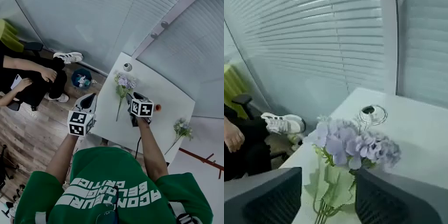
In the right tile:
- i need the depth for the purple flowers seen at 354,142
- It's about 16 cm away.
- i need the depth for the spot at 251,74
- It's about 108 cm away.
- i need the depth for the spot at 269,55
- It's about 69 cm away.
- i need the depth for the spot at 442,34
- It's about 23 cm away.
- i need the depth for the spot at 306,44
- It's about 47 cm away.
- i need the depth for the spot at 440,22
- It's about 21 cm away.
